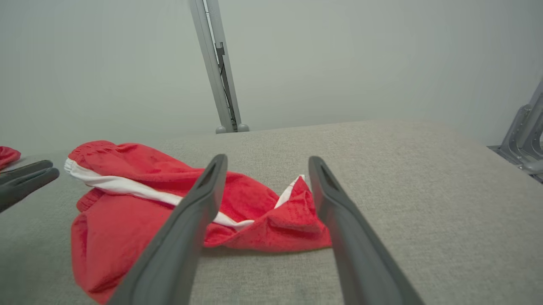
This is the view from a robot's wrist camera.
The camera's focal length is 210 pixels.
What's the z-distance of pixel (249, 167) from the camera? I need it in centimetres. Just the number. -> 30
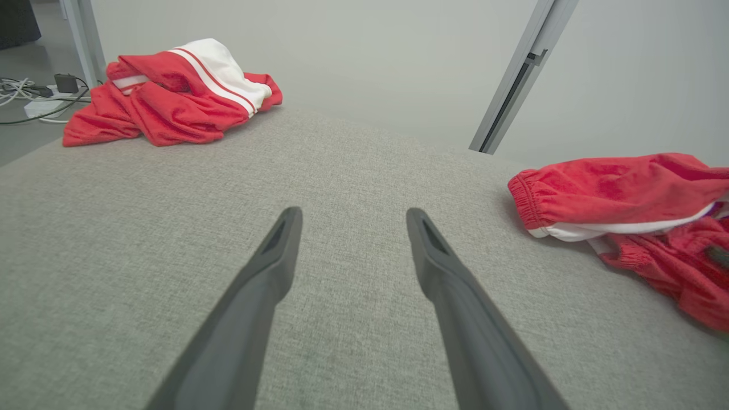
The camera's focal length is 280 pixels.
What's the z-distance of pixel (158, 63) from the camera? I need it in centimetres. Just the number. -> 28
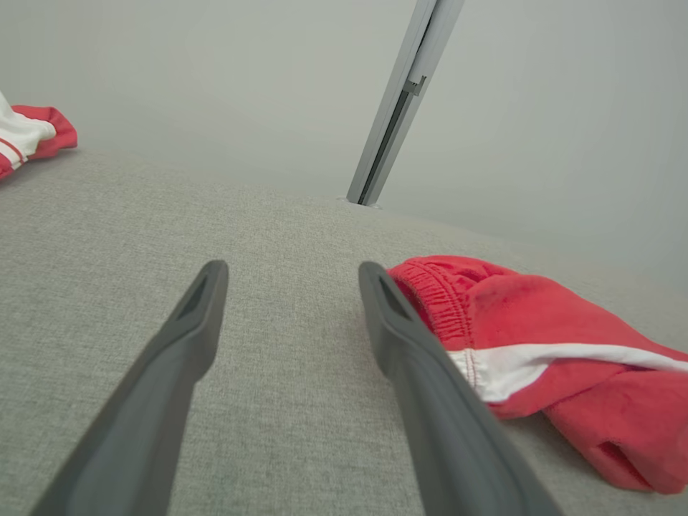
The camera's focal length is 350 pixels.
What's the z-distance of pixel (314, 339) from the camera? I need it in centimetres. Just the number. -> 22
